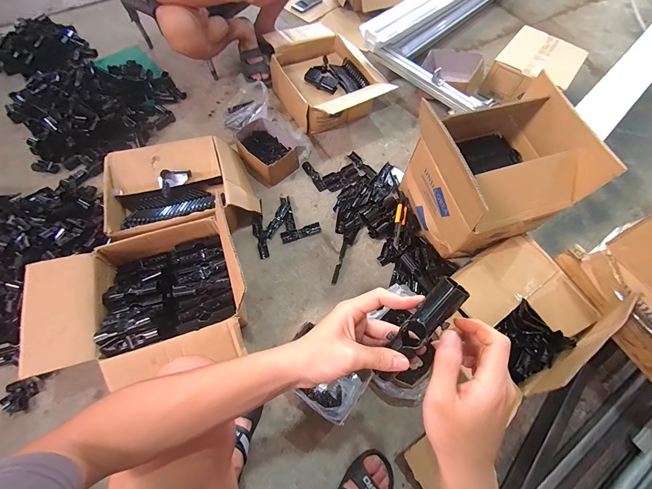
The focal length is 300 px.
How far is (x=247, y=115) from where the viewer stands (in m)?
1.081

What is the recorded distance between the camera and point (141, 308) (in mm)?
706

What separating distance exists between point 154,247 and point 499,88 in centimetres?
137.4

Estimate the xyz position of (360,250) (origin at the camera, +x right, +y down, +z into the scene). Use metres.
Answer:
(0.108, 0.018, 0.923)

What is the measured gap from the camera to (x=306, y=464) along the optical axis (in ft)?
2.277

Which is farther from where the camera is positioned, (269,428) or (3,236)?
(3,236)

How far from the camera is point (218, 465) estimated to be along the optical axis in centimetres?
38.5

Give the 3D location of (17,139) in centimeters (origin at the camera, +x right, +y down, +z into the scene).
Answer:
(-107.5, -36.5, 103.8)

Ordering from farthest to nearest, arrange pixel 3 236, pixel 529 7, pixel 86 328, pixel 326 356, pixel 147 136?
pixel 529 7 → pixel 147 136 → pixel 3 236 → pixel 86 328 → pixel 326 356

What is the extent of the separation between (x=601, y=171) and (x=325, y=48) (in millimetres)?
1023

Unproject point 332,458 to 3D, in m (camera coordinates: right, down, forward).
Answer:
(0.016, 0.506, 0.705)

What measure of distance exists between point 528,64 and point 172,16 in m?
1.247

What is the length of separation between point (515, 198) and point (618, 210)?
24.29 inches

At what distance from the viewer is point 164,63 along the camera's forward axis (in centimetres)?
128.9

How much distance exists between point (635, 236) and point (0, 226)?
1553mm

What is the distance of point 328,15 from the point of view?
4.813 feet

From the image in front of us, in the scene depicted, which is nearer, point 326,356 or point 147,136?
point 326,356

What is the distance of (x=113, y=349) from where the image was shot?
26.12 inches

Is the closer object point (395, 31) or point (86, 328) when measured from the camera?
point (86, 328)

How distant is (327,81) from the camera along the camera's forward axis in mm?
1131

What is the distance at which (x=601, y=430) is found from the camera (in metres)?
0.720

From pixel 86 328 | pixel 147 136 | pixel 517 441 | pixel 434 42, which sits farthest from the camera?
pixel 434 42

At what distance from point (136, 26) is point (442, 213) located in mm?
1417
